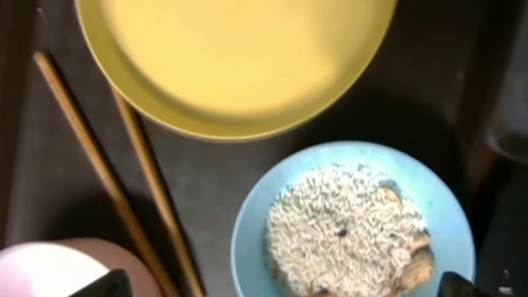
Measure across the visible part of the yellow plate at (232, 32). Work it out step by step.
True span ≈ 16.8 cm
Opposite edges: (89, 44), (378, 44)
Span in the image = 378 - 89 = 289 px
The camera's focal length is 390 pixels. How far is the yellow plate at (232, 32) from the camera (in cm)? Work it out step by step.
Distance from the camera = focal length × true span / span in the image = 390 × 16.8 / 289 = 22.7 cm
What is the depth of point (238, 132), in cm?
23.1
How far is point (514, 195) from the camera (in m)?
0.224
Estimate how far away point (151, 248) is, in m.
0.255
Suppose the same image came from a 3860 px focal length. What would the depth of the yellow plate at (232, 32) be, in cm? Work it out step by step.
Distance from the camera = focal length × true span / span in the image = 3860 × 16.8 / 289 = 224.4 cm
